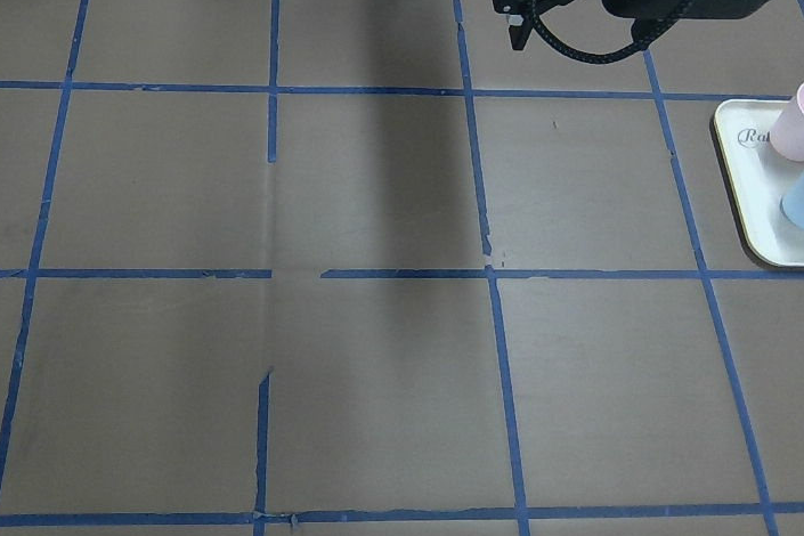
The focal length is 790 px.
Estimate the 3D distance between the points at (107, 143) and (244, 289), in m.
0.245
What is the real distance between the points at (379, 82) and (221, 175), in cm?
23.0
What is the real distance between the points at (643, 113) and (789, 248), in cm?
22.1
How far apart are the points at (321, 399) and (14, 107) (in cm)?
49.7
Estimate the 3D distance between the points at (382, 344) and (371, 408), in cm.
6.6
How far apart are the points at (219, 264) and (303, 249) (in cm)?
9.3
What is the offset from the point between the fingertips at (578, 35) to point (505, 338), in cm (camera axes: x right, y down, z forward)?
0.1, 27.8, 25.0
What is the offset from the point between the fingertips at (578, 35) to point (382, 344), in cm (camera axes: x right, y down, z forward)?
-12.9, 28.4, 24.1
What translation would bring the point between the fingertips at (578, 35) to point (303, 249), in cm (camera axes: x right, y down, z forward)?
-21.2, 19.0, 28.7
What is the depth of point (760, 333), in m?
0.846
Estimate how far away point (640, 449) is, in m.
0.778
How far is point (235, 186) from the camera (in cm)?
90.4
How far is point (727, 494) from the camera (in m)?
0.763
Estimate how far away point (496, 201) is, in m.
0.907
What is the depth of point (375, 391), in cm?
79.8
